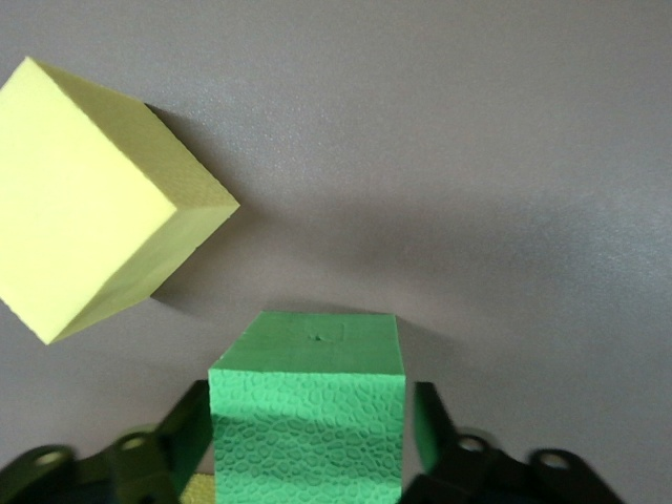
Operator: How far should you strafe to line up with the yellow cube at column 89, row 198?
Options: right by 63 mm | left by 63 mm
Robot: left by 63 mm
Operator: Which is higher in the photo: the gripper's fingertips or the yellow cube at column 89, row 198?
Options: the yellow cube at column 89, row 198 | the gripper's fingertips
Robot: the yellow cube at column 89, row 198
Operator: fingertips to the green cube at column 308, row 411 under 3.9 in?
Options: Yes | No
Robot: Yes
